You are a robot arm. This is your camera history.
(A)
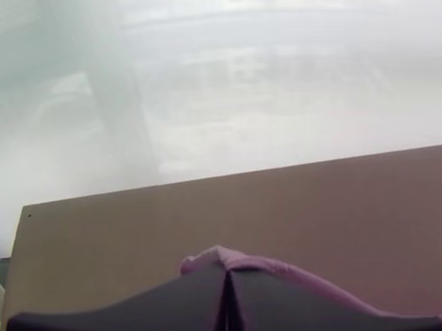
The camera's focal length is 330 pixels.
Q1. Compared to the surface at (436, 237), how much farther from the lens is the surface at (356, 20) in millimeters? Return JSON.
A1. {"result_mm": 94}

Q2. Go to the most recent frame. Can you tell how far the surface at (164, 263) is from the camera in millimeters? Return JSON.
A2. {"result_mm": 452}

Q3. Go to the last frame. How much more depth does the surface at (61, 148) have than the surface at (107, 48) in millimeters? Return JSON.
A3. {"result_mm": 136}

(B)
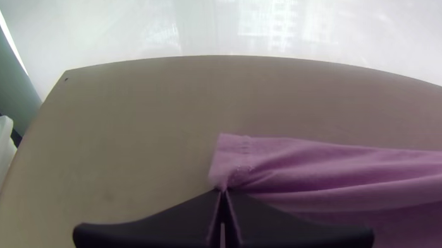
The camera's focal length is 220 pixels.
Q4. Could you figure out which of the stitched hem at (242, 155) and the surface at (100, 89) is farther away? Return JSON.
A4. {"result": "surface at (100, 89)"}

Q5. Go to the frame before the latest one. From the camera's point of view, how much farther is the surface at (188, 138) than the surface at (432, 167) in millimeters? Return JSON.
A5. {"result_mm": 140}

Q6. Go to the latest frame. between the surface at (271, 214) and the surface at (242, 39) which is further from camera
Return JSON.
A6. {"result": "surface at (242, 39)"}

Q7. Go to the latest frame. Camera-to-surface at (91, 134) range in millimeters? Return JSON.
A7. {"result_mm": 202}

